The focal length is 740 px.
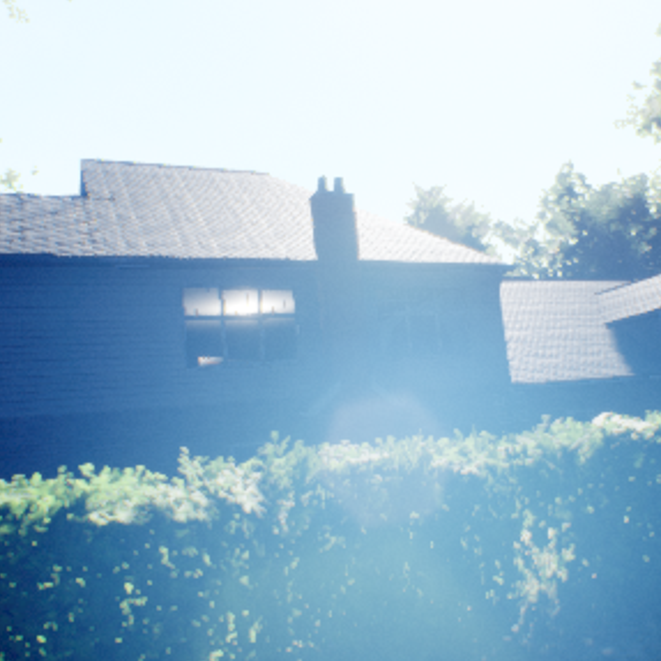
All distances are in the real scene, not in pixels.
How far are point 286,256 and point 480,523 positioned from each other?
1128 cm

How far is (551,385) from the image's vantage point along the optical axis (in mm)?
20678

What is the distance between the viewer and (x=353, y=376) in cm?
1834

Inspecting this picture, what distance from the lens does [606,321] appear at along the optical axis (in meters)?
25.1

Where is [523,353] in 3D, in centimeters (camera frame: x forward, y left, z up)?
(2218, -602, -70)

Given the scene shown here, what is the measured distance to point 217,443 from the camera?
17.5m

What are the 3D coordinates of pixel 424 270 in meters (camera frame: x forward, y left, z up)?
(20.15, -2.69, 1.67)

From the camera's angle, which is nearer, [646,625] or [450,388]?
[646,625]

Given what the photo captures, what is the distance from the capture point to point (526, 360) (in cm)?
2179

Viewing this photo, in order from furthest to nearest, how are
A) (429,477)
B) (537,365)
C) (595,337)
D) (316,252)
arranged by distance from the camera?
(595,337) > (537,365) > (316,252) > (429,477)

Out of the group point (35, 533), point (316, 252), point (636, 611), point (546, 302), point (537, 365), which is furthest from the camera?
point (546, 302)

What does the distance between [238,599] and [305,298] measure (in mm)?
11960

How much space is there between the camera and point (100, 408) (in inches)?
658

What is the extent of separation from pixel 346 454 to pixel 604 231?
66.7 metres

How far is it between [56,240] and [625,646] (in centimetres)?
1431

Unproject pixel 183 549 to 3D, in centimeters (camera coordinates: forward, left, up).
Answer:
(803, 150, -229)

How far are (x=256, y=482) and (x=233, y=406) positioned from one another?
9781 mm

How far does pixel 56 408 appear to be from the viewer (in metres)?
16.4

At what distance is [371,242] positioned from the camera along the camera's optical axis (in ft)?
67.7

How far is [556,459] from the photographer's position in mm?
8956

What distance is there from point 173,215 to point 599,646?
15147 mm

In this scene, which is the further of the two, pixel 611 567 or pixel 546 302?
pixel 546 302

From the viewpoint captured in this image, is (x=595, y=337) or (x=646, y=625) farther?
(x=595, y=337)
